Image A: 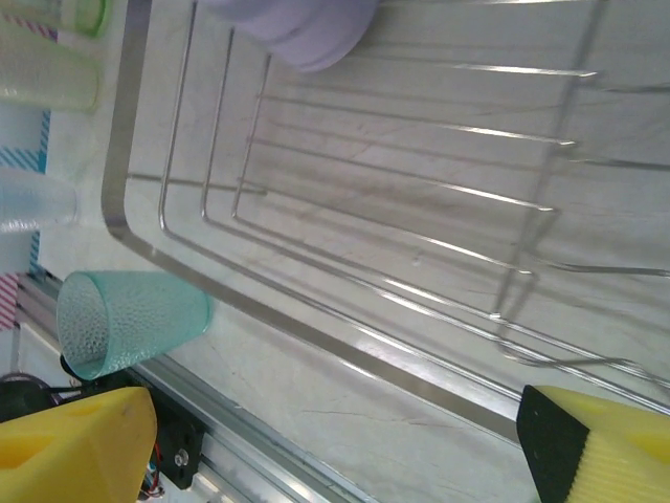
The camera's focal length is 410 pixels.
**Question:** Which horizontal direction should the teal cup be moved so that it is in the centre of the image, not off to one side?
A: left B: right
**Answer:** B

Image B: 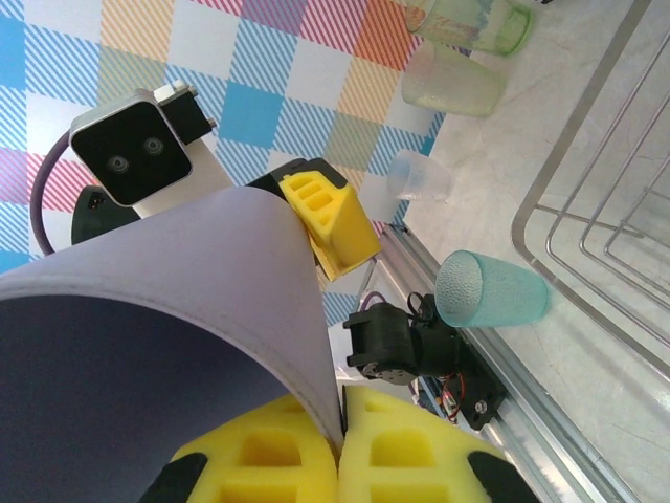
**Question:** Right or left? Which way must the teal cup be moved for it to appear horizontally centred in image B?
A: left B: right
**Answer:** A

